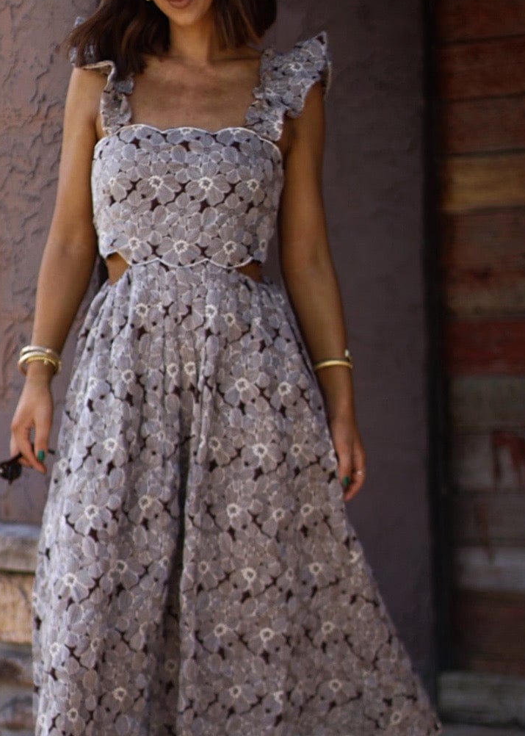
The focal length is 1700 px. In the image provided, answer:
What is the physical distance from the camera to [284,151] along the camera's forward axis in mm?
3242

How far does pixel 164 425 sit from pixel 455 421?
2239 mm

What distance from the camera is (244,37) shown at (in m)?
3.23

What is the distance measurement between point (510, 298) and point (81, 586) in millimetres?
2420

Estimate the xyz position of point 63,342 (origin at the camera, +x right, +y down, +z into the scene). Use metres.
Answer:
(-0.37, -0.05, 3.16)

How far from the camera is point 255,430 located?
3.05 meters

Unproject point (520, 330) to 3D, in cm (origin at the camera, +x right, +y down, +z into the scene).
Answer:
(75, -11, 503)

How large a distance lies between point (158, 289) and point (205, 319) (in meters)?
0.10

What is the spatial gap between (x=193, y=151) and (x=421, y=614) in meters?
2.38

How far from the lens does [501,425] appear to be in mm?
5054

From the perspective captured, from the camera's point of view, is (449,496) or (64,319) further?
(449,496)

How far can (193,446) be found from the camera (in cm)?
302

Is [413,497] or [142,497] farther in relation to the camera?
[413,497]

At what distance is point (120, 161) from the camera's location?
10.1ft

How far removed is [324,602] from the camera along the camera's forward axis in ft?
10.4

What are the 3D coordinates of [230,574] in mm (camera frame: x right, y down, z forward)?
(-56, 368, 3032)

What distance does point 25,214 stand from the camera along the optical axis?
3458 millimetres

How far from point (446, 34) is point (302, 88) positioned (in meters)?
2.02

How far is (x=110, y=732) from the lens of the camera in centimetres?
298

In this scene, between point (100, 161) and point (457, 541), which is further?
point (457, 541)

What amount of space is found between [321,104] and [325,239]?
26 cm
